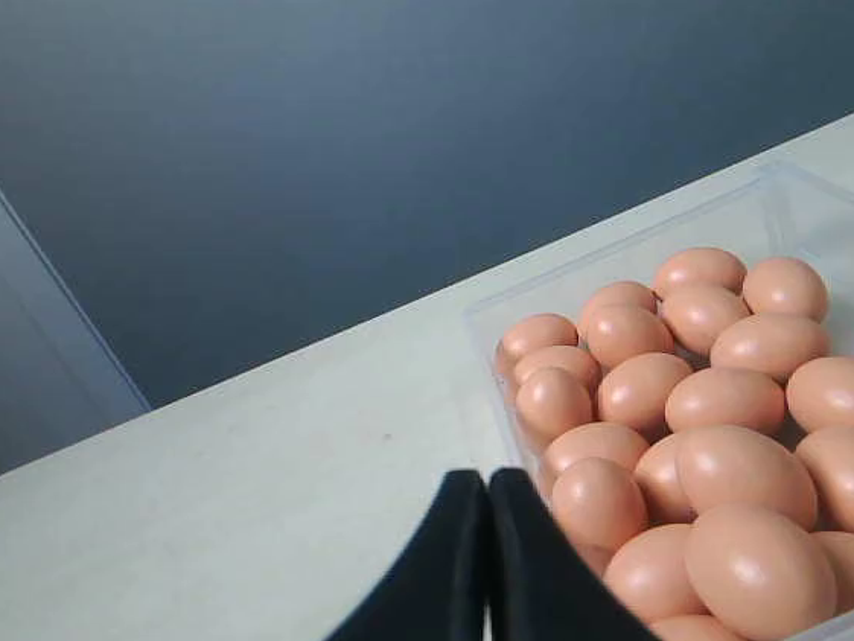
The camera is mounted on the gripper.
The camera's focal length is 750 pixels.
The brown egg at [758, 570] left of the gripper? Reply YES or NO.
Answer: NO
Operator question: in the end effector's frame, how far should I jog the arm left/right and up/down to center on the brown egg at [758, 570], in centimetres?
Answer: right 9.3 centimetres / down 9.3 centimetres
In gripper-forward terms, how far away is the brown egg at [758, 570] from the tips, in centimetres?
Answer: approximately 10.8 centimetres
